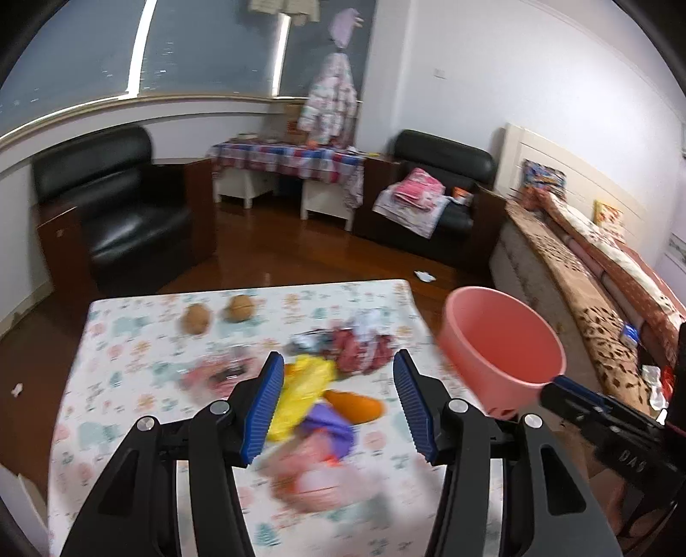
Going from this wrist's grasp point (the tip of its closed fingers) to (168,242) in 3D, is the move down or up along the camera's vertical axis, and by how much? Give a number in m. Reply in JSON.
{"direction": "up", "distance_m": 0.250}

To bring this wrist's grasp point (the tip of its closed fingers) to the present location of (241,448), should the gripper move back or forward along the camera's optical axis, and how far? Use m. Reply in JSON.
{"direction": "back", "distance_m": 0.069}

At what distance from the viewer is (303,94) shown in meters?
2.026

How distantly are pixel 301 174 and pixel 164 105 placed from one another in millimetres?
1136

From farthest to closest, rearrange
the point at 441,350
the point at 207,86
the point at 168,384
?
the point at 207,86 > the point at 441,350 > the point at 168,384

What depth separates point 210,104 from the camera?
1.492m

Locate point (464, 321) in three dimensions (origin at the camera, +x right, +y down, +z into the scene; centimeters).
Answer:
(22.2, 5.5, 43.9)

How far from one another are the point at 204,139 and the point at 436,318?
208.2 centimetres

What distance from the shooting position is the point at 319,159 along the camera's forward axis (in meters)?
1.576

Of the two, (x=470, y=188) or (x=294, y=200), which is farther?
(x=294, y=200)

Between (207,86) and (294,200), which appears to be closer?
(207,86)

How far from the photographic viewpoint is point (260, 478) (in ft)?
0.594

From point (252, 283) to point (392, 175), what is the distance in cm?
103.2

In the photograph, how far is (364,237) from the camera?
5.733ft

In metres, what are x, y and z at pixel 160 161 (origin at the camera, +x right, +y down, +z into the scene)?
(-0.992, -0.712, 1.073)

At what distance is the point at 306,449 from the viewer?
7.17 inches

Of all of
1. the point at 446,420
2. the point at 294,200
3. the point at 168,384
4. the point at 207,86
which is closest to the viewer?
the point at 446,420

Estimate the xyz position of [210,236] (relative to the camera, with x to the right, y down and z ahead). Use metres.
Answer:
(-0.684, -0.285, 1.253)

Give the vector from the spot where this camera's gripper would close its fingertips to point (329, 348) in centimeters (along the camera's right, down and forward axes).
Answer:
(-1.3, 3.2, 16.8)

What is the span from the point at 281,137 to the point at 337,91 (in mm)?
723

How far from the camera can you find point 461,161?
1666 millimetres

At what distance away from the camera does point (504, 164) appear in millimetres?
1583

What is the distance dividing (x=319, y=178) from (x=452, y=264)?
1027 mm

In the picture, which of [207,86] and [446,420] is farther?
[207,86]

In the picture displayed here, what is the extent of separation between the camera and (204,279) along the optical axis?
1.183 meters

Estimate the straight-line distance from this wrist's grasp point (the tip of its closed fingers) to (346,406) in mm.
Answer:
134

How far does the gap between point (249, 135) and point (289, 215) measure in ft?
2.926
